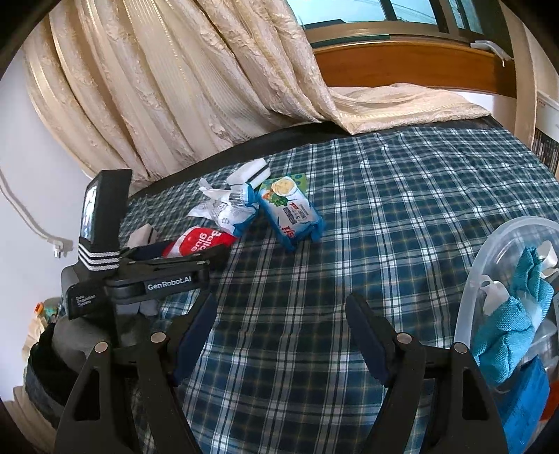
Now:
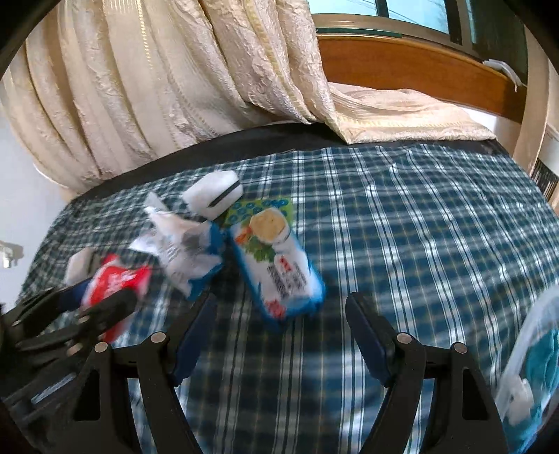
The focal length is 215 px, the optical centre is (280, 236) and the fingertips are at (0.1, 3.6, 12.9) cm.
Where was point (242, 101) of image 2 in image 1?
[266, 109]
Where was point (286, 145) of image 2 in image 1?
[304, 141]
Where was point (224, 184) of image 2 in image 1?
[256, 168]
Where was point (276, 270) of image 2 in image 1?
[288, 209]
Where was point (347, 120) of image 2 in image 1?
[349, 116]
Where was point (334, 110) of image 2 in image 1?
[336, 109]
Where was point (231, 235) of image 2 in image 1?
[260, 195]
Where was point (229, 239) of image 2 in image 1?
[259, 200]
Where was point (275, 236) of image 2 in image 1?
[288, 192]
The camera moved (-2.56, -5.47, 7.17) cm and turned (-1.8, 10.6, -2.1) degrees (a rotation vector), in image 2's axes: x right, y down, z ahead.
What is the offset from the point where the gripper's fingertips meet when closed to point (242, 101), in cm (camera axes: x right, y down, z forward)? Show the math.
Same point in image 1: (266, 109)
Lens distortion: too large to triangulate
Estimated depth ≈ 25.3 cm
Right of the camera ≈ -5.1 cm
Down from the camera ≈ -18.8 cm
Offset = (right, down, depth) - fingertips = (-5.1, -18.8, 25.3) - (0.1, 3.6, 12.9) = (-5.2, -22.4, 12.4) cm
Between the fingers? no
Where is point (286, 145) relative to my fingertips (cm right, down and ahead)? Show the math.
Same point in image 1: (304, 141)
Lens distortion: too large to triangulate
Estimated depth ≈ 29.7 cm
Right of the camera ≈ 1.0 cm
Down from the camera ≈ -13.4 cm
Offset = (right, down, depth) - fingertips = (1.0, -13.4, 29.7) - (0.1, 3.6, 12.9) = (0.9, -17.0, 16.8) cm
Between the fingers? no
